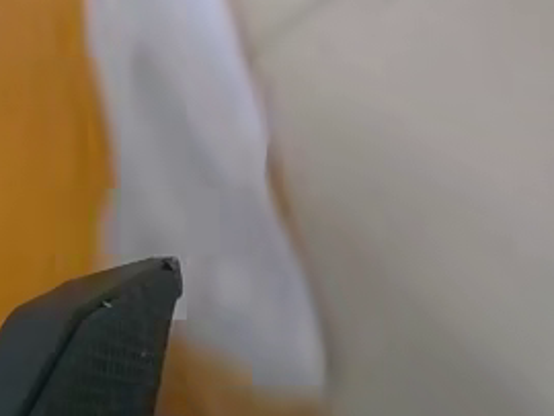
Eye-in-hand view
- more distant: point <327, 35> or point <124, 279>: Point <327, 35>
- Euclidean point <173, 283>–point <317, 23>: 25.6 centimeters
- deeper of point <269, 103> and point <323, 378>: Point <269, 103>
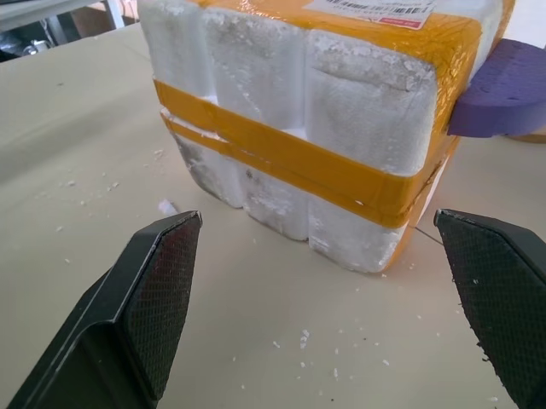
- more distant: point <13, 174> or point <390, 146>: Point <13, 174>
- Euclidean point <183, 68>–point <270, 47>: 9.7 centimeters
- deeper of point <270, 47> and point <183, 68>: Point <183, 68>
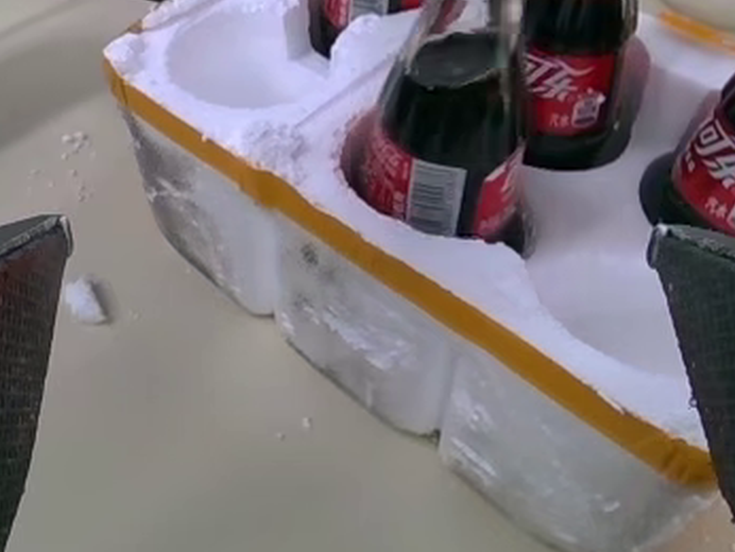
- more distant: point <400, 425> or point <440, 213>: Point <400, 425>
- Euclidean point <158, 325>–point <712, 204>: 21.3 centimeters
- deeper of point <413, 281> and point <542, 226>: Point <542, 226>
